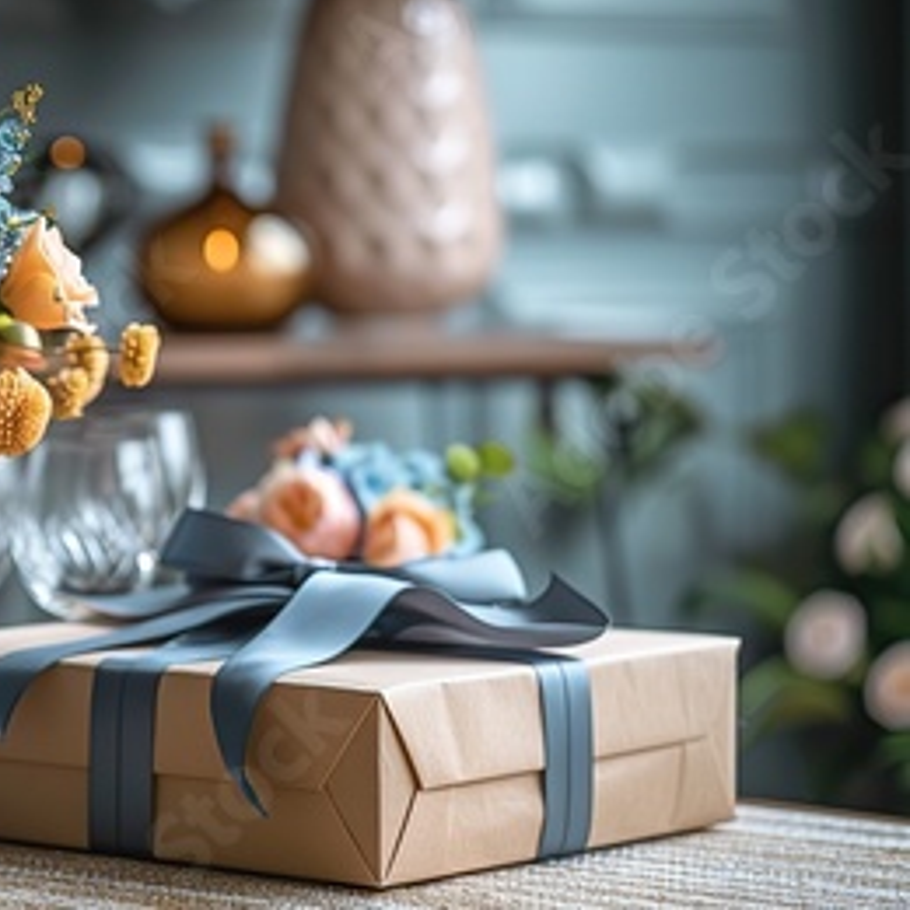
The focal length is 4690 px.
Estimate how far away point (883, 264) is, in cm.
478.4
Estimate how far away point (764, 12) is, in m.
4.697
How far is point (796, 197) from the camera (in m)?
4.677
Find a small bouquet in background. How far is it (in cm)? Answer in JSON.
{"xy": [369, 498], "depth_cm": 230.6}
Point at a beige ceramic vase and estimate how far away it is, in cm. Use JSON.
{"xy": [390, 141], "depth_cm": 390.2}
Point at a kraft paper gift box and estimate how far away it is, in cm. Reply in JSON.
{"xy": [320, 757], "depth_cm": 197.4}
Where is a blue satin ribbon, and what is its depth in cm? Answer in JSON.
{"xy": [320, 631], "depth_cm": 206.3}
